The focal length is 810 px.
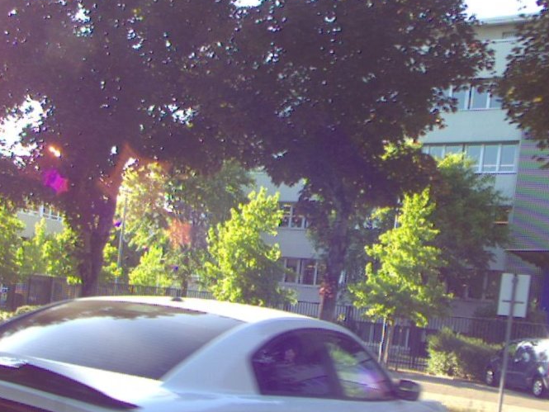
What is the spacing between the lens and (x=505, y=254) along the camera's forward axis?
4776 centimetres

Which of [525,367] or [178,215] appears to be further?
[178,215]

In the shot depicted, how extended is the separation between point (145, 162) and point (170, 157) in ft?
2.37

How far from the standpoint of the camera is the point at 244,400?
144 inches

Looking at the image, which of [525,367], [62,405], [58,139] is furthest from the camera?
[525,367]

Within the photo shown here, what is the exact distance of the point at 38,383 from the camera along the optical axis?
3.17 metres

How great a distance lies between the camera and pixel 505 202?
48.4m

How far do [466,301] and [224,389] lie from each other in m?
46.5

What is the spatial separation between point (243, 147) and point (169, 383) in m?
18.1

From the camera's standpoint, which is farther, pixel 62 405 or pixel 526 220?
pixel 526 220

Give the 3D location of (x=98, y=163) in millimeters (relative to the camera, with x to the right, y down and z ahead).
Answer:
(-3973, -900, 18434)

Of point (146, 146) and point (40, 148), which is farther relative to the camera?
point (146, 146)

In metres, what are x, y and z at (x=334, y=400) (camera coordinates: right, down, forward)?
(0.33, 1.04, 4.46)

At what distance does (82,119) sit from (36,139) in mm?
1514

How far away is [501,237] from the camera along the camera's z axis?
44371mm

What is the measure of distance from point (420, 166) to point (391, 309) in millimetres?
13925

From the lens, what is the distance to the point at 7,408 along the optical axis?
2.93m

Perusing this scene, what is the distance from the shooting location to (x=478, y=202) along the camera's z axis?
43.6m

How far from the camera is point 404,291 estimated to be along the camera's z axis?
1220 inches

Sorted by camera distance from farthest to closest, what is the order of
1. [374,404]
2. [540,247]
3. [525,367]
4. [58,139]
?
1. [540,247]
2. [525,367]
3. [58,139]
4. [374,404]

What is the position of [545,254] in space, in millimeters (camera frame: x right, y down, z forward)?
(13344, 2423, 41105)

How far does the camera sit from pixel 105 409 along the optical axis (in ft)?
9.52

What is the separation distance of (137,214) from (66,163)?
3457 cm
